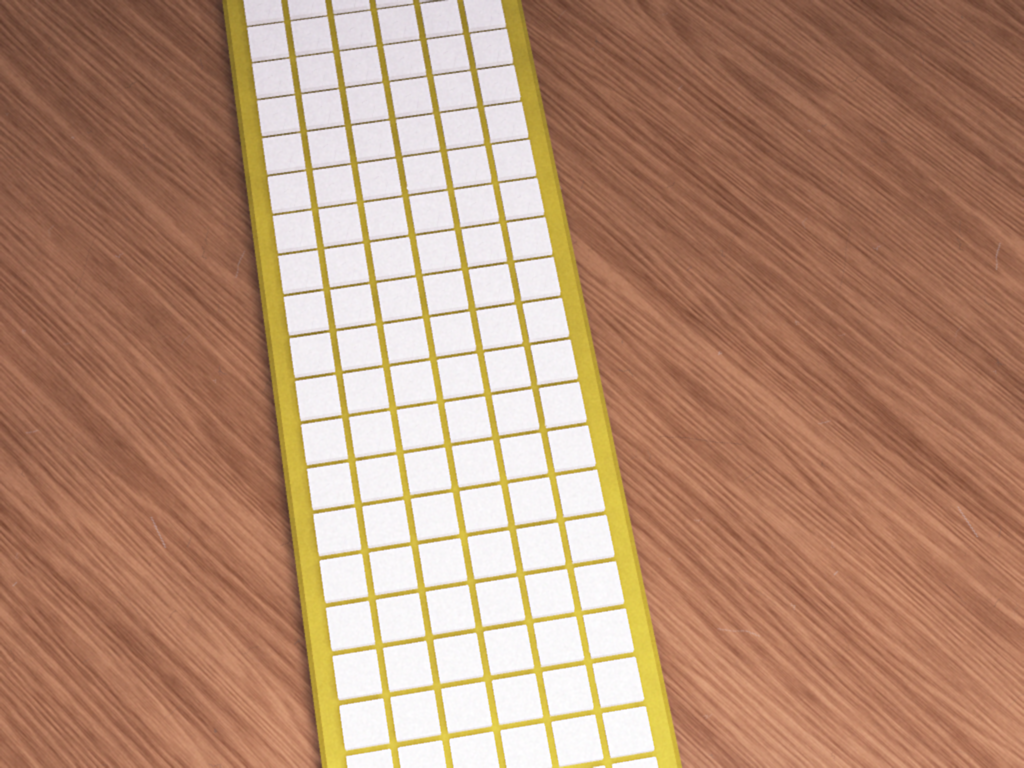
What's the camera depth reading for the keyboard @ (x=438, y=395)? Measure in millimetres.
734
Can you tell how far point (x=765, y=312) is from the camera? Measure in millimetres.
766
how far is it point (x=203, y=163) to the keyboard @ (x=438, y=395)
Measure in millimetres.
155
